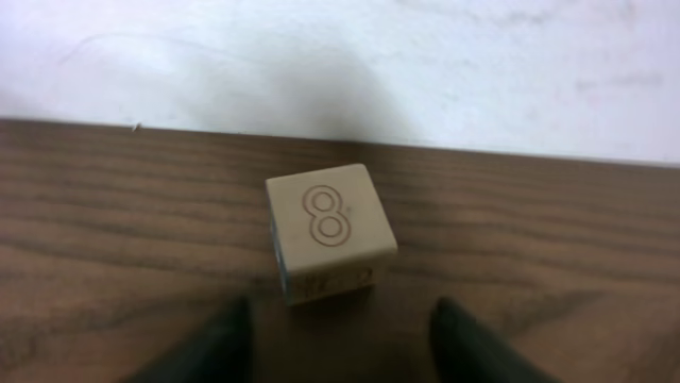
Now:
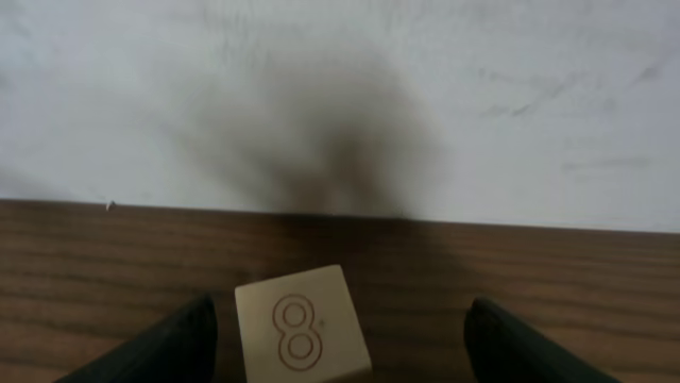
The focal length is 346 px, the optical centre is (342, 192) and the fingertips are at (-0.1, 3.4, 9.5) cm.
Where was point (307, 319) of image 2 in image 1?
[335, 205]
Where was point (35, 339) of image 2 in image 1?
[78, 237]
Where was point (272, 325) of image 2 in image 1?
[303, 209]
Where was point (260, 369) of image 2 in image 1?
[294, 244]
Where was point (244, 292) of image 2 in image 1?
[276, 182]
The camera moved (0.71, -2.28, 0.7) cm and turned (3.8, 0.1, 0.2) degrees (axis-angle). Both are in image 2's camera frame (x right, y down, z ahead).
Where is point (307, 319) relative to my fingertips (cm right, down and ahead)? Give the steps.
In image 1: (335, 205)
Lens distortion: small
Corrected for the turn = (335, 205) rotated by (-3.8, -0.1, -0.2) degrees = (334, 228)
Parallax in y = 228 - 319 = -91 px
Pixels from centre = 228 - 192 = 36 px
Depth = (focal length * move down - pixels from centre * move ahead) / parallax = (346 * (-2.28) - 36 * 0.7) / (-91) = (-788.88 - 25.2) / (-91) = -814.08 / (-91) = 8.9 cm
Right of the camera = (x - centre x) * depth / focal length = (307 - 342) * 8.9 / 346 = -0.9 cm
Down from the camera = (y - centre y) * depth / focal length = (319 - 192) * 8.9 / 346 = 3.3 cm
From the fingertips = (right, down, depth) - fingertips = (-0.9, 3.3, 8.9) - (-0.1, 3.4, 9.5) = (-0.8, -0.1, -0.6) cm
Between the fingers? yes
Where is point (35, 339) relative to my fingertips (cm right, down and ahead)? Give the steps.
In image 1: (78, 237)
Lens distortion: small
Corrected for the turn = (78, 237) rotated by (-3.8, -0.1, -0.2) degrees = (74, 262)
Parallax in y = 262 - 339 = -77 px
Pixels from centre = 262 - 192 = 70 px
Depth = (focal length * move down - pixels from centre * move ahead) / parallax = (346 * (-2.28) - 70 * 0.7) / (-77) = (-788.88 - 49) / (-77) = -837.88 / (-77) = 10.9 cm
Right of the camera = (x - centre x) * depth / focal length = (35 - 342) * 10.9 / 346 = -9.7 cm
Down from the camera = (y - centre y) * depth / focal length = (339 - 192) * 10.9 / 346 = 4.6 cm
From the fingertips = (right, down, depth) - fingertips = (-9.7, 4.6, 10.9) - (-0.1, 3.4, 9.5) = (-9.6, 1.2, 1.4) cm
Between the fingers? no
